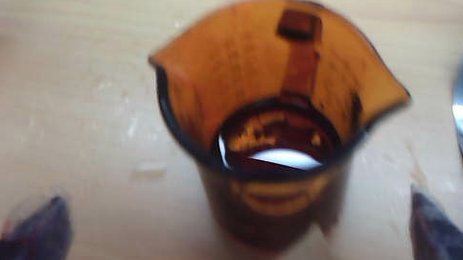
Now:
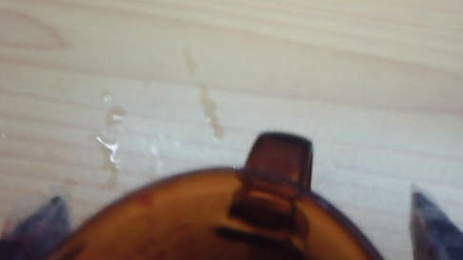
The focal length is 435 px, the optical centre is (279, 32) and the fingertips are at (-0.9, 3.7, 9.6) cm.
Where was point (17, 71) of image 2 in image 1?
out of view
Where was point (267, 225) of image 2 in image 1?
[299, 37]
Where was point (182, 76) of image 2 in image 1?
out of view
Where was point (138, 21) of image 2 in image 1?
out of view
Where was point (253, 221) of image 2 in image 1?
[291, 35]
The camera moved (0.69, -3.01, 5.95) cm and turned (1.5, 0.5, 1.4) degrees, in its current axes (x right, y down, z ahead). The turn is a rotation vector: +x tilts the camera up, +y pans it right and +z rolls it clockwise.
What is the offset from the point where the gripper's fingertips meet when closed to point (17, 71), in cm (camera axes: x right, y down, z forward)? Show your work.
Match in image 1: out of view, so can't triangulate
Estimated depth ≈ 17.6 cm
Right of the camera = (x − centre x) × depth ÷ focal length = (17 − 279) × 17.6 ÷ 435 = -10.6 cm
Down from the camera = (y − centre y) × depth ÷ focal length = (71 − 32) × 17.6 ÷ 435 = 1.6 cm
From the fingertips = (right, down, depth) − fingertips = (-10.6, 1.6, 17.6) − (-0.9, 3.7, 9.6) = (-9.7, -2.1, 8.0) cm
Between the fingers? no
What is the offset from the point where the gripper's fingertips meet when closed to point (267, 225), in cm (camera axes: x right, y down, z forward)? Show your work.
Match in image 1: (299, 37)
Lens distortion: small
Corrected for the turn = (299, 37) rotated by (-1.5, -0.5, -1.4) degrees = (295, 48)
Disparity in y = 48 − 225 = -177 px
Pixels from centre = 48 − 32 = 16 px
Depth = (focal length × move down − pixels from centre × move ahead) ÷ disparity = (435 × (-3.01) − 16 × 5.95) ÷ (-177) = (-1309.35 − 95.2) ÷ (-177) = -1404.55 ÷ (-177) = 7.9 cm
Right of the camera = (x − centre x) × depth ÷ focal length = (267 − 279) × 7.9 ÷ 435 = -0.2 cm
Down from the camera = (y − centre y) × depth ÷ focal length = (225 − 32) × 7.9 ÷ 435 = 3.5 cm
From the fingertips = (right, down, depth) − fingertips = (-0.2, 3.5, 7.9) − (-0.9, 3.7, 9.6) = (0.7, -0.2, -1.7) cm
Between the fingers? maybe
